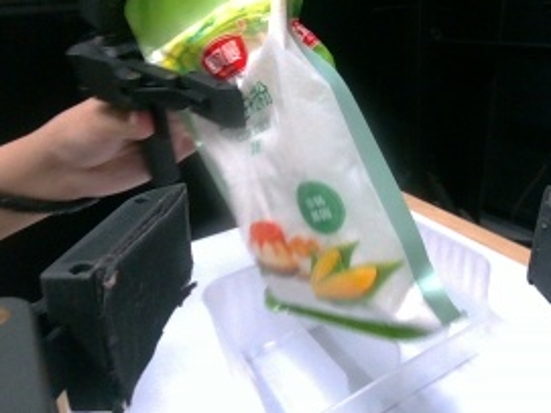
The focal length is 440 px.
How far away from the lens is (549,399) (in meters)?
0.35

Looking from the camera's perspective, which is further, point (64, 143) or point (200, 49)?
point (64, 143)

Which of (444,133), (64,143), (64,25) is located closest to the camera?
(64,143)

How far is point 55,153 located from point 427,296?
271mm

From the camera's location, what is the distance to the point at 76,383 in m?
0.07

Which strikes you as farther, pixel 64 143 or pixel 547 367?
pixel 547 367

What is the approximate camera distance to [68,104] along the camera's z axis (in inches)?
43.91

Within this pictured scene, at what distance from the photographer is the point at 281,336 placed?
45.3cm

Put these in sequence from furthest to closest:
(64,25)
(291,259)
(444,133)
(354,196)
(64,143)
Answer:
(444,133) → (64,25) → (64,143) → (291,259) → (354,196)

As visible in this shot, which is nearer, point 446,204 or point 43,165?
point 43,165

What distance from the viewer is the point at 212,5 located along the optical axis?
0.22 meters

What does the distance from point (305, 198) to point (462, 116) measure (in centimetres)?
148.4

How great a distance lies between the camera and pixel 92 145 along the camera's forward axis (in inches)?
12.08

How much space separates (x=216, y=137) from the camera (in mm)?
246

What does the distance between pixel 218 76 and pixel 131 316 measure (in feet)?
0.57

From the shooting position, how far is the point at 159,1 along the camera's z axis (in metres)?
0.25

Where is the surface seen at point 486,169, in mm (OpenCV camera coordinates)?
(764, -132, 1527)

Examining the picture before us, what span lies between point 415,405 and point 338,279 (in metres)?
0.22

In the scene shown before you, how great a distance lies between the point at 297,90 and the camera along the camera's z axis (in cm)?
18.4

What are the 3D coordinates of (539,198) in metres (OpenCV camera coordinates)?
(0.935, -0.028, 1.478)

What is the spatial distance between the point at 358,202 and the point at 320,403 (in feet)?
0.84

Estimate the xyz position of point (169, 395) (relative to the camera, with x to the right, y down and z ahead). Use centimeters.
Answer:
(-9.3, 16.8, 40.9)

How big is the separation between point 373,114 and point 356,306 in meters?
1.41
